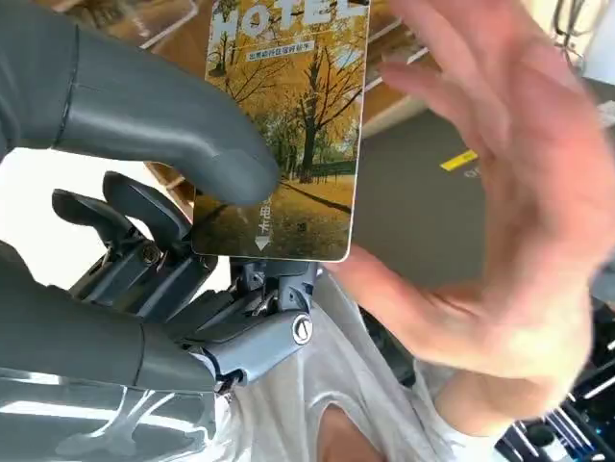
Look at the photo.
<question>need distance the spot at pixel (107, 23) to the spot at pixel (399, 228)
In meters, please. Just the number.</question>
<answer>0.27</answer>
<question>need distance the spot at pixel (409, 161) to the spot at pixel (291, 132)
In meters, please. Just the number.</question>
<answer>0.34</answer>
<question>need distance the spot at pixel (317, 106) to the spot at pixel (612, 283)
In meters, please. Just the number.</question>
<answer>2.48</answer>
<question>depth of the spot at pixel (409, 161)
In meters, please. Just the number.</question>
<answer>0.45</answer>
<question>I want the depth gap: how far behind the spot at pixel (456, 178) is the spot at pixel (612, 283)? In meters, please. Just the number.</question>
<answer>1.70</answer>
